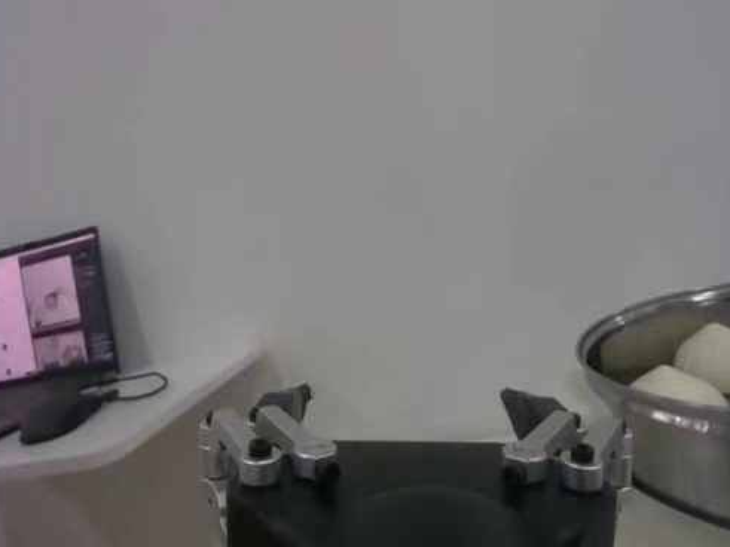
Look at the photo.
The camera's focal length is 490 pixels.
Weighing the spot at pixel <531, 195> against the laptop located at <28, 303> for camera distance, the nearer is the spot at pixel <531, 195>.
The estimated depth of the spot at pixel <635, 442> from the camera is 30.5 cm.
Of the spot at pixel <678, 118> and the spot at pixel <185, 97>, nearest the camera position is the spot at pixel <678, 118>.
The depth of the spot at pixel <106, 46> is 85.8 cm.
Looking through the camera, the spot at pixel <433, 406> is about 76.7 cm away.
